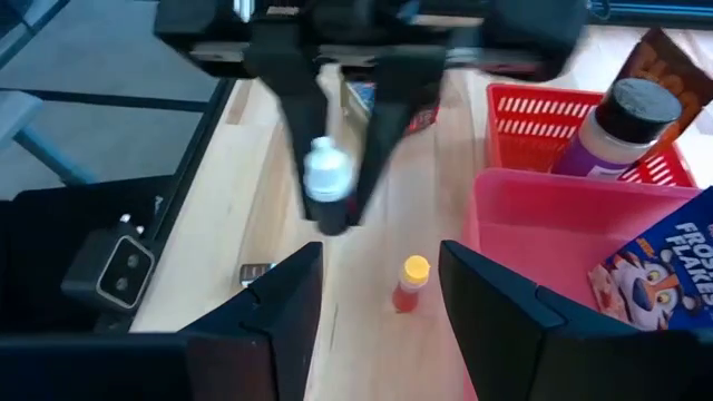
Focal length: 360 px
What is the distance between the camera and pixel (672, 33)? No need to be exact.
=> 0.49 metres
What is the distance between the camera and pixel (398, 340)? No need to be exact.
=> 0.27 metres
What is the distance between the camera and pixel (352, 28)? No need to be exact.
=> 0.16 metres
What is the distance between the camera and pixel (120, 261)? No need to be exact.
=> 0.25 metres
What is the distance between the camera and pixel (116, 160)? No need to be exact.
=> 1.42 metres
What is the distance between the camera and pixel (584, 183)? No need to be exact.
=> 0.27 metres
